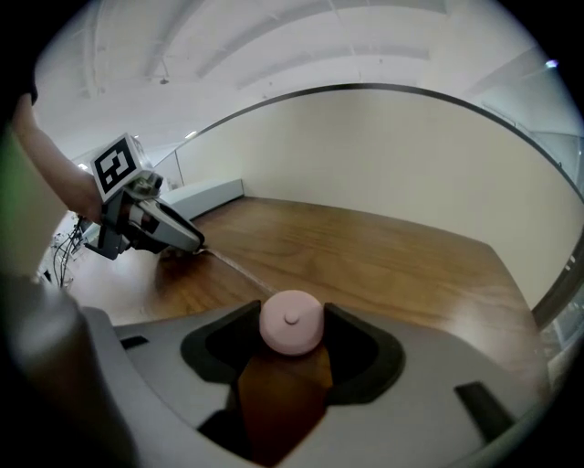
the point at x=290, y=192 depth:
35.8 centimetres
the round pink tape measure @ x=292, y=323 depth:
8.9 centimetres
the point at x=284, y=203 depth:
35.5 centimetres
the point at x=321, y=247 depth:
19.3 centimetres
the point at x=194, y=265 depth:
16.9 centimetres
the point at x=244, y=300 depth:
12.6 centimetres
